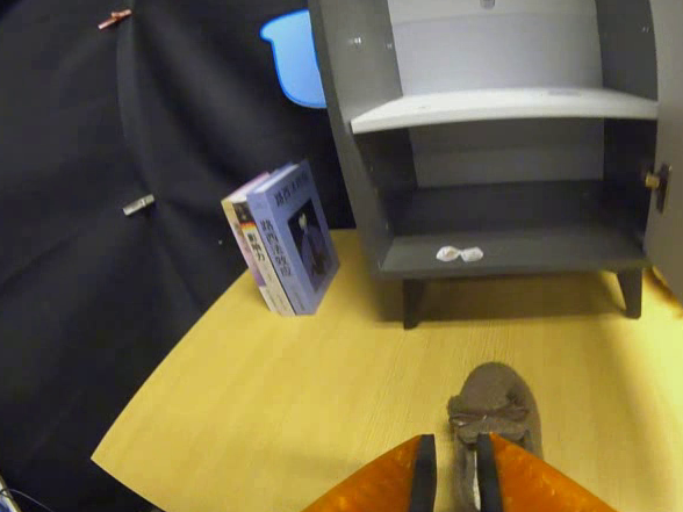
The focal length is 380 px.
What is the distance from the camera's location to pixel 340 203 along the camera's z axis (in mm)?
928

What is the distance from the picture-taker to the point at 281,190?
0.582m

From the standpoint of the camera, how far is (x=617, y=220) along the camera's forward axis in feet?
1.392

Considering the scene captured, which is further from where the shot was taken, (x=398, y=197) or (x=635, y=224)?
(x=398, y=197)

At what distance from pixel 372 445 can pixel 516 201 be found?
462 millimetres

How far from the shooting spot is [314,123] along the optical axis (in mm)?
843

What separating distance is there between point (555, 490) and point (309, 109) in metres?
0.892

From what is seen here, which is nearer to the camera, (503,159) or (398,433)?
(398,433)

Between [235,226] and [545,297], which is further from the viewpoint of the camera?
[235,226]

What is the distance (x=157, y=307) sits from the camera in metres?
1.043

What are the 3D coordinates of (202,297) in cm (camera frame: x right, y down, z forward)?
(-43.2, 13.4, 110.8)

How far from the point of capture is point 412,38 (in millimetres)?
537

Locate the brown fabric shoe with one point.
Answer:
[494, 404]

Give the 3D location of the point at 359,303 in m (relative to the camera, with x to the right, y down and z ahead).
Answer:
(0.028, 0.089, 0.627)

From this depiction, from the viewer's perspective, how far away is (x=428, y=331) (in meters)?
0.518

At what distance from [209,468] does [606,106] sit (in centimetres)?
66.7

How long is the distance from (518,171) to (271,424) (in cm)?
62.0

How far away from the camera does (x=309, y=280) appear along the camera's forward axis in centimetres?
64.7
